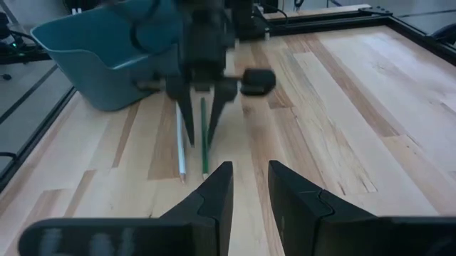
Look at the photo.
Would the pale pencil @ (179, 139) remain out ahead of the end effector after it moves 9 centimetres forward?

yes

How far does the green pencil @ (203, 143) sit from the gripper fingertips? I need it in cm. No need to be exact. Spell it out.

twenty-two centimetres

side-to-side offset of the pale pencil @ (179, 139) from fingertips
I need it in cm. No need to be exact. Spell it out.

eight centimetres to the left

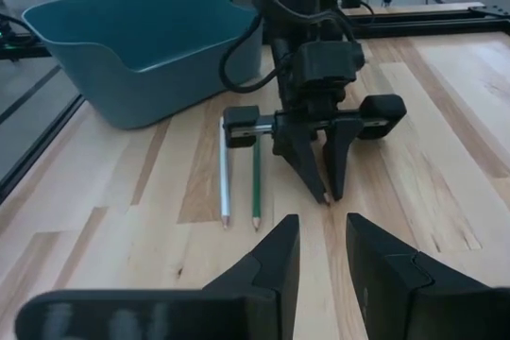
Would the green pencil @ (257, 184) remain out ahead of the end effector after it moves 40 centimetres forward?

no

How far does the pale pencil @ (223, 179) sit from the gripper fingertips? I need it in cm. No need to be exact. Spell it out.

twenty-three centimetres

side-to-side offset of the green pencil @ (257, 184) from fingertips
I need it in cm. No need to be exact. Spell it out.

five centimetres to the left

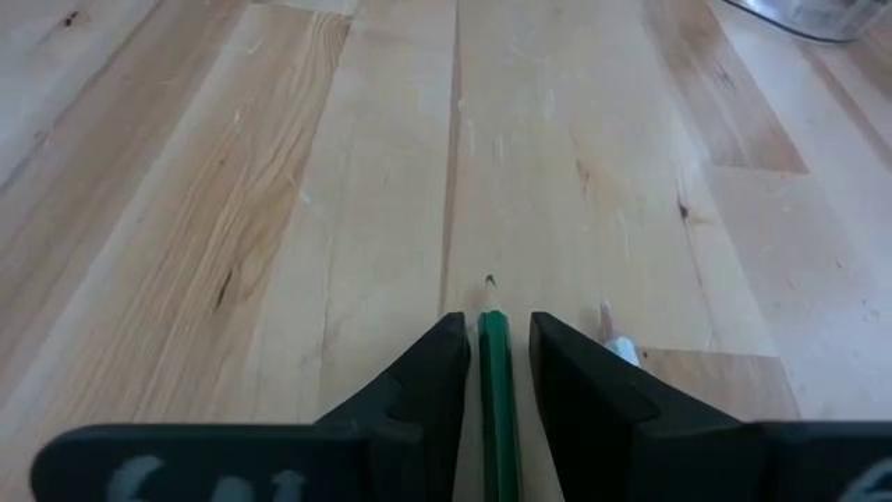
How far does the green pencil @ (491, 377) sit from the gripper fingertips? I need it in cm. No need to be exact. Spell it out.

four centimetres

